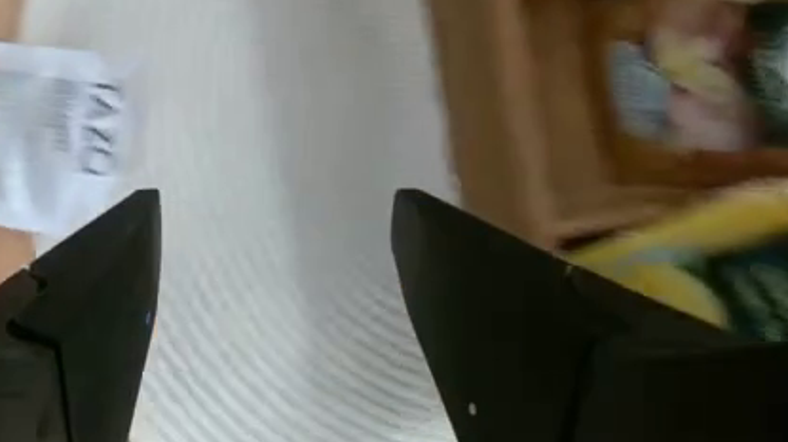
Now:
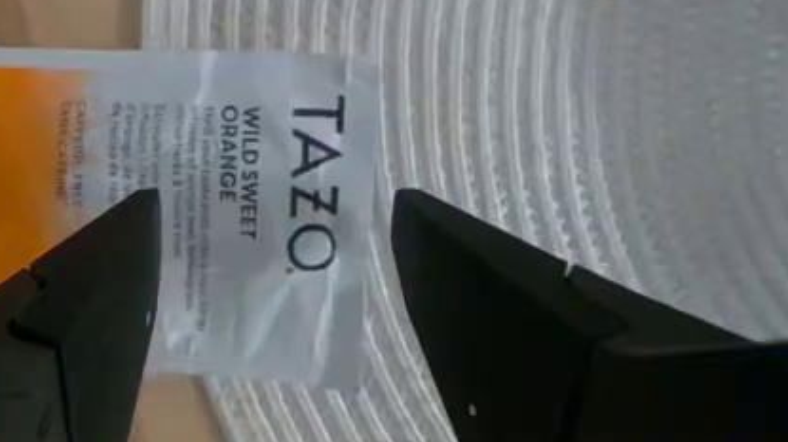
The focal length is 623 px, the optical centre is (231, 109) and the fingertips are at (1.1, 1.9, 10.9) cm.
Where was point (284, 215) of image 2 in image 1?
[82, 140]
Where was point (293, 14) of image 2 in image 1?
[98, 29]
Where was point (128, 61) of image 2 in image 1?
[9, 50]
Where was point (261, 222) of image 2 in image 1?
[68, 143]
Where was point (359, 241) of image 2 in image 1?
[124, 161]
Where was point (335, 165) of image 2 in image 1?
[115, 117]
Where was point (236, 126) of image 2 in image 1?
[62, 89]
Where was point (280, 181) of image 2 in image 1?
[81, 121]
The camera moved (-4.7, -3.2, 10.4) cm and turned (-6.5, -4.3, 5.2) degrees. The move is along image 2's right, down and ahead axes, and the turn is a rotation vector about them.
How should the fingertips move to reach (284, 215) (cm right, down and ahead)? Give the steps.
Match in image 1: (82, 140)
Lens distortion: small
Corrected for the turn = (82, 140) rotated by (6.5, 4.3, -5.2) degrees = (131, 80)
Disparity in x = 131 - 284 = -153 px
Pixels from centre = 131 - 231 = -100 px
Depth = (focal length * move right - pixels from centre * move ahead) / disparity = (623 * (-4.7) - (-100) * 10.4) / (-153) = (-2928.1 - (-1040)) / (-153) = -1888.1 / (-153) = 12.3 cm
Right of the camera = (x - centre x) * depth / focal length = (284 - 231) * 12.3 / 623 = 1.0 cm
Down from the camera = (y - centre y) * depth / focal length = (215 - 109) * 12.3 / 623 = 2.1 cm
From the fingertips = (right, down, depth) - fingertips = (1.0, 2.1, 12.3) - (1.1, 1.9, 10.9) = (-0.1, 0.2, 1.4) cm
Is that point where the fingertips would close? maybe
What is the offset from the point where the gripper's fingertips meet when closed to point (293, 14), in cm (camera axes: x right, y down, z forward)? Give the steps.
Match in image 1: (98, 29)
Lens distortion: small
Corrected for the turn = (98, 29) rotated by (6.5, 4.3, -5.2) degrees = (134, -32)
Disparity in x = 134 - 293 = -159 px
Pixels from centre = 134 - 231 = -97 px
Depth = (focal length * move right - pixels from centre * move ahead) / disparity = (623 * (-4.7) - (-97) * 10.4) / (-159) = (-2928.1 - (-1008.8)) / (-159) = -1919.3 / (-159) = 12.1 cm
Right of the camera = (x - centre x) * depth / focal length = (293 - 231) * 12.1 / 623 = 1.2 cm
Down from the camera = (y - centre y) * depth / focal length = (14 - 109) * 12.1 / 623 = -1.8 cm
From the fingertips = (right, down, depth) - fingertips = (1.2, -1.8, 12.1) - (1.1, 1.9, 10.9) = (0.1, -3.7, 1.2) cm
Is that point where the fingertips would close? no
